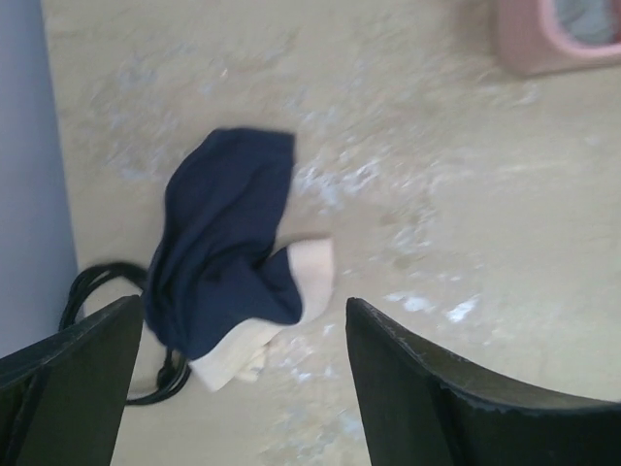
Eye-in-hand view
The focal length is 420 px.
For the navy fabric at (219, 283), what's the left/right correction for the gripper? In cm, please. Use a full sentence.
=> Compared with the fingertips, the navy fabric at (219, 283) sits off to the side by 2.5 centimetres to the left.
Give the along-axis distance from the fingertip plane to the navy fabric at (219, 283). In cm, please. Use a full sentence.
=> Depth-wise, along the approach, the navy fabric at (219, 283) lies in front of the fingers by 10.0 centimetres.
